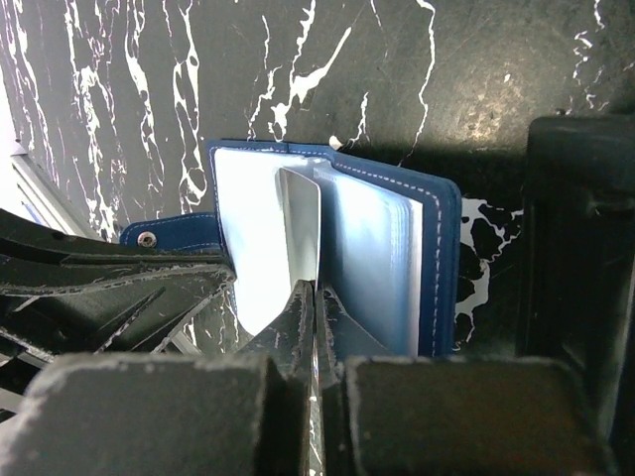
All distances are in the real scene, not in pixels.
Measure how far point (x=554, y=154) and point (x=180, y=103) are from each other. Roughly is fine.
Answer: About 20 centimetres.
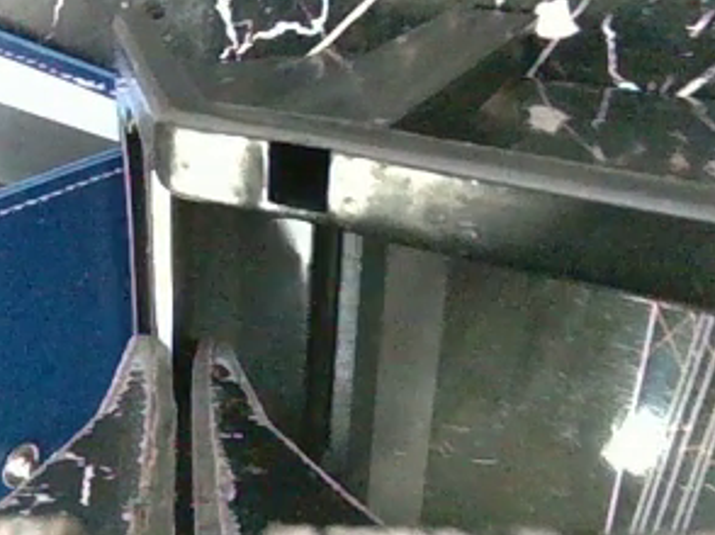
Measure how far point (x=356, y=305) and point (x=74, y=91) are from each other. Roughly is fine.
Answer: About 8 centimetres.
